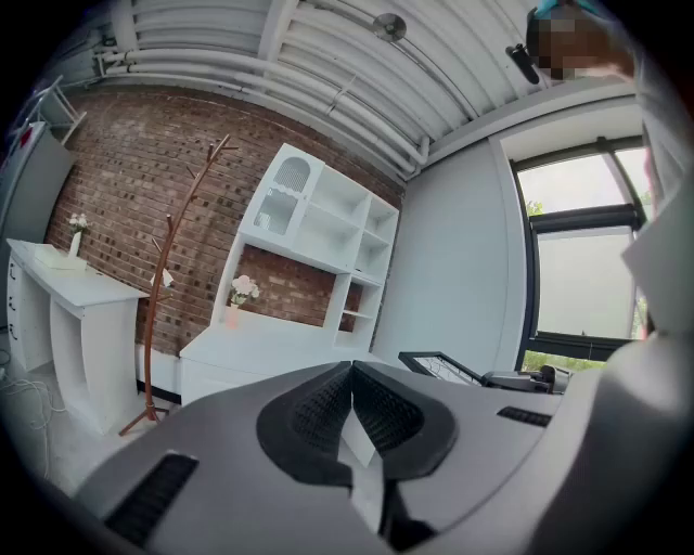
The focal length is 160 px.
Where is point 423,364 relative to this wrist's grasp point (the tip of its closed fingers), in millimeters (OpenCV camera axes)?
(128, 104, 154)

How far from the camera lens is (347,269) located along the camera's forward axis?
3.520 feet

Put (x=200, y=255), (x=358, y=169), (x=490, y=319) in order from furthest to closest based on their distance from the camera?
(x=358, y=169) > (x=200, y=255) > (x=490, y=319)

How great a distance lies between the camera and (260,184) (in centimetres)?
79.1

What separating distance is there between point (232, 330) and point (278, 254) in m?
0.569

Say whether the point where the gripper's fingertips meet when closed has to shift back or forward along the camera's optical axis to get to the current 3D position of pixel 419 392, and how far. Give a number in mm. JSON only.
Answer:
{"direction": "back", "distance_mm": 48}

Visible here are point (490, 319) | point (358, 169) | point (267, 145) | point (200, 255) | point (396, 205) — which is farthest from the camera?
point (396, 205)

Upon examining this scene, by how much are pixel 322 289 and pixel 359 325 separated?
0.415m

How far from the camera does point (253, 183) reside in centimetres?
104.1

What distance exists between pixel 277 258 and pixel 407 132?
1.888 m

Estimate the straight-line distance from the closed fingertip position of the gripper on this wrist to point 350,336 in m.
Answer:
1.285

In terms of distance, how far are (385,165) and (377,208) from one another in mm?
793

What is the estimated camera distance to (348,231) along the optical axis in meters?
1.206

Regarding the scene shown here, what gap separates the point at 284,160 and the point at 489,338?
5.438ft

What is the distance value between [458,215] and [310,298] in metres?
1.392

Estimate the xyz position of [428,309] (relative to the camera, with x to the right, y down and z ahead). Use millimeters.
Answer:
(625, 243, 1195)

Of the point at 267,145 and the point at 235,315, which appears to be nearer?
the point at 235,315

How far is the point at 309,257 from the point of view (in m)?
0.956

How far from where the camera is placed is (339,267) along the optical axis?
1.044 meters

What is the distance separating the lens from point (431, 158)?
1405 millimetres

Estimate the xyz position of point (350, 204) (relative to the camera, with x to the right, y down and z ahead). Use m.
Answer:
(0.018, -0.636, 1.331)

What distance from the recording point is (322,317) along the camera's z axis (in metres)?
1.310

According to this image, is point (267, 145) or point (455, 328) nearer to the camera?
point (455, 328)

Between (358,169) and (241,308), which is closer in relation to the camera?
(241,308)

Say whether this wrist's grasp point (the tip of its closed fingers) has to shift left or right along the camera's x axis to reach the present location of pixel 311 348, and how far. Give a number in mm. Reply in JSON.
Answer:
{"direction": "left", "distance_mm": 225}

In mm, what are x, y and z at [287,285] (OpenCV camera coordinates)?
(-455, 53, 1182)

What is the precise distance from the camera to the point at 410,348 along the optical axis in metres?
1.222
